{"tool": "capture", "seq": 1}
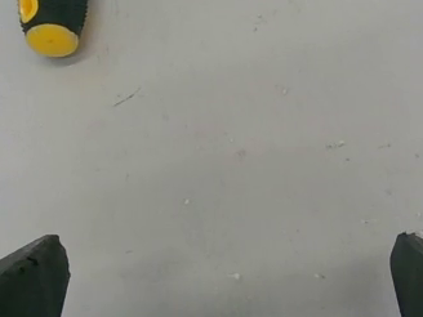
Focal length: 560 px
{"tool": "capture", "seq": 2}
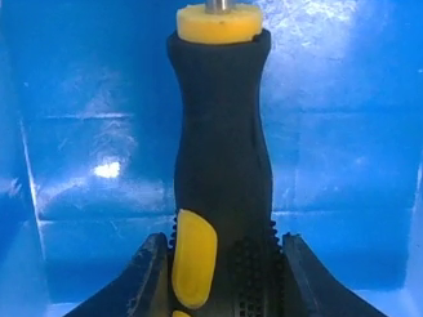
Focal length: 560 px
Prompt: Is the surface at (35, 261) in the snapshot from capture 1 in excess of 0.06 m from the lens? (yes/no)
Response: yes

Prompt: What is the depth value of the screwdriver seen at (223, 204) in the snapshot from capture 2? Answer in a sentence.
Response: The estimated depth of the screwdriver seen at (223, 204) in the snapshot from capture 2 from the camera is 0.12 m.

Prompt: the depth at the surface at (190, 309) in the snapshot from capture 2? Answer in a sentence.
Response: The camera's distance to the surface at (190, 309) in the snapshot from capture 2 comes out to 0.13 m.

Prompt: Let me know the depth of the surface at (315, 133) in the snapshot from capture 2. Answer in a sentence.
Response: Seen from the camera, the surface at (315, 133) in the snapshot from capture 2 lies at a depth of 0.18 m.

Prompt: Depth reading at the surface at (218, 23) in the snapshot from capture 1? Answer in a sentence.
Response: From the lens, the surface at (218, 23) in the snapshot from capture 1 is about 0.25 m away.

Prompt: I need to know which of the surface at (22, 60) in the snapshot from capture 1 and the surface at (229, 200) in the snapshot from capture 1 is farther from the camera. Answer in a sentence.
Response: Ranking the surface at (22, 60) in the snapshot from capture 1 and the surface at (229, 200) in the snapshot from capture 1 by depth, the farther comes out as the surface at (22, 60) in the snapshot from capture 1.

